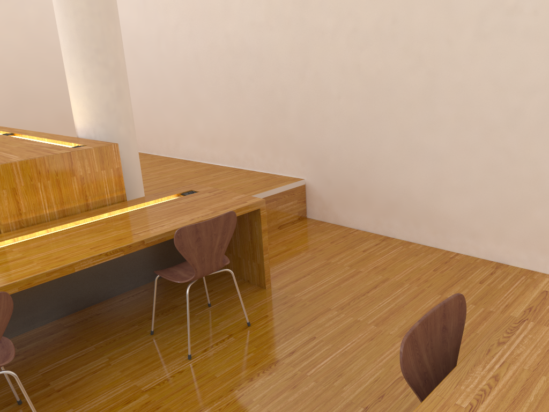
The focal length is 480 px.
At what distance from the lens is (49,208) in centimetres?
281

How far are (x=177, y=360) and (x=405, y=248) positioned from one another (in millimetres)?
1988

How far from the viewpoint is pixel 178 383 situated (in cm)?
224

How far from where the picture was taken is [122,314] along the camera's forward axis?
115 inches

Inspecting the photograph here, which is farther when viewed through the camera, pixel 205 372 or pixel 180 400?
pixel 205 372

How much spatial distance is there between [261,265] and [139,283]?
34.6 inches

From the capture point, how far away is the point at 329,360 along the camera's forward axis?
2.34m

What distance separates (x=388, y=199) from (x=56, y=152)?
244cm

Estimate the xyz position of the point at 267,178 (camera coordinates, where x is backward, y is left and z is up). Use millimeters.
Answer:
(-4515, 69, 262)

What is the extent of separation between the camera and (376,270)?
330 cm

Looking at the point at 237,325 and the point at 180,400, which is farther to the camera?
the point at 237,325

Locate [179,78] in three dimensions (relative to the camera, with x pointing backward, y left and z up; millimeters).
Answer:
(-5396, 1080, 1451)

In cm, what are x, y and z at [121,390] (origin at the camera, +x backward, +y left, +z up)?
(-221, 71, -86)

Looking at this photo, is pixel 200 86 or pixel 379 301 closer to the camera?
pixel 379 301

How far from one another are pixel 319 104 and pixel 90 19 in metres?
1.88

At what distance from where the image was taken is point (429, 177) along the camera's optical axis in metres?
3.52

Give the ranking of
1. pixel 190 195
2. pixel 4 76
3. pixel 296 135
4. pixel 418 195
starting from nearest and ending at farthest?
pixel 190 195, pixel 418 195, pixel 296 135, pixel 4 76

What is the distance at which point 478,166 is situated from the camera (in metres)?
3.24

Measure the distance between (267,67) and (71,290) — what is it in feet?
8.55

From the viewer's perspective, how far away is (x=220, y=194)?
315 cm

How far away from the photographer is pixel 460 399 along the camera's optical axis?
3.80ft

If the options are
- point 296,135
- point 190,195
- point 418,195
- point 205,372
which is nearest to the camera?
point 205,372

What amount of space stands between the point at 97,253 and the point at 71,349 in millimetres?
691
